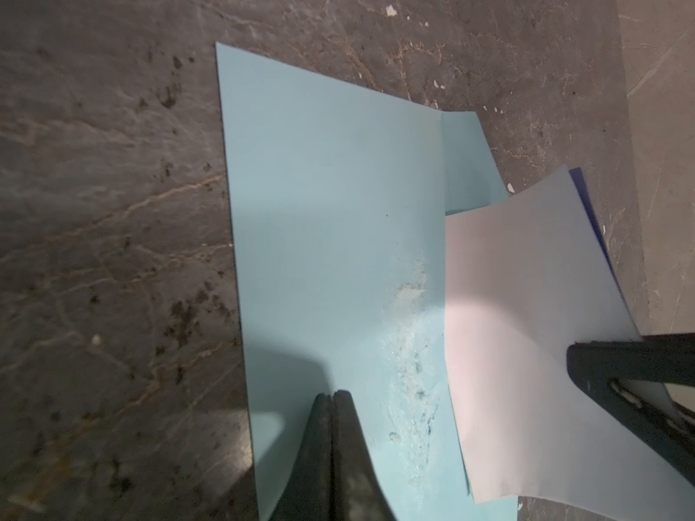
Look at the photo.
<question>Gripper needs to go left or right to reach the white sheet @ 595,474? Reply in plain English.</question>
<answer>The white sheet @ 595,474 is positioned to the gripper's right.</answer>
